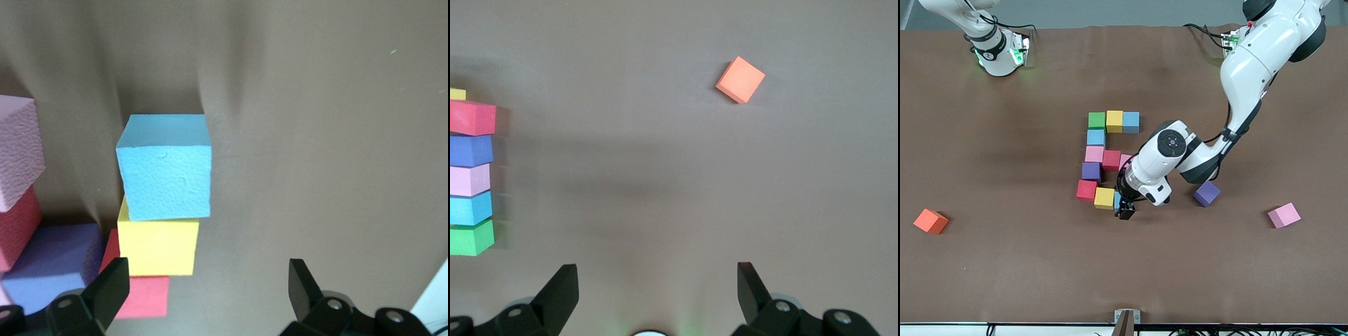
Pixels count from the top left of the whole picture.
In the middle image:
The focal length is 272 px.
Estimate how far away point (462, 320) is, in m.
0.098
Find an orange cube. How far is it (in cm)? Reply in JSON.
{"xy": [740, 79], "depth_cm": 49.5}
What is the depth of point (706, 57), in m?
0.544
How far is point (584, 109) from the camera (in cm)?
57.1
